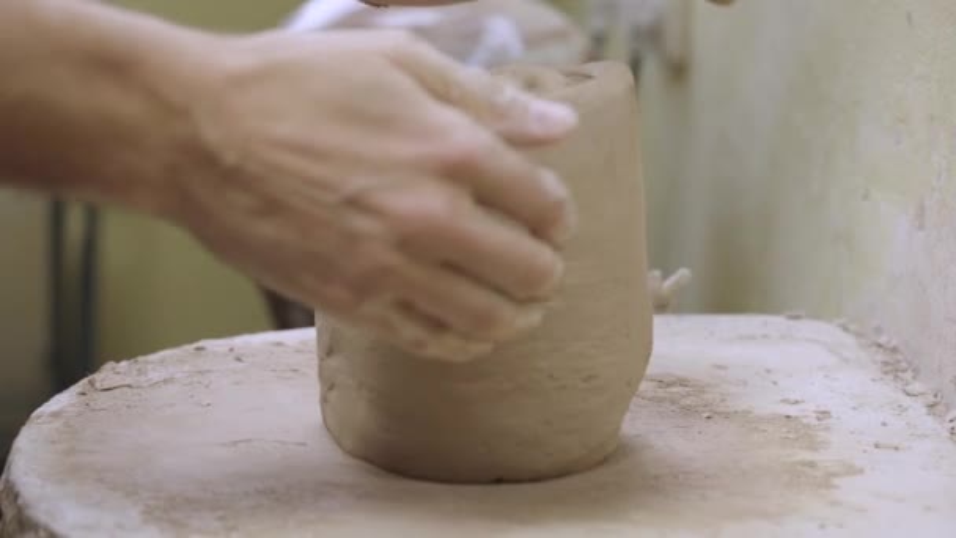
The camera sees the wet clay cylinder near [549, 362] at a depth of 71.4 cm.
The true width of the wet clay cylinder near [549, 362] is 11.2 cm.
